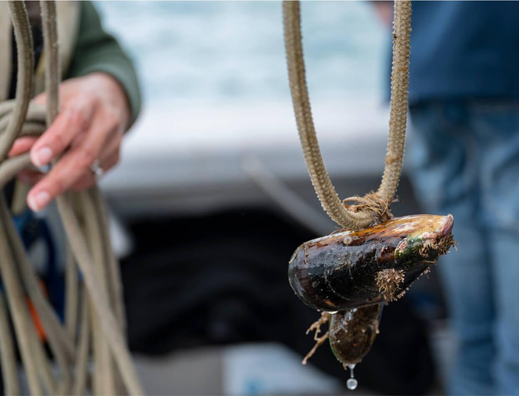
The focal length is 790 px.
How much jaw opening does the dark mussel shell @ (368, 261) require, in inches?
1.6
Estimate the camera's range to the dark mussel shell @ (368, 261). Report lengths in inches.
16.9
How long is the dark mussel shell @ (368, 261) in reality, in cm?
9.2
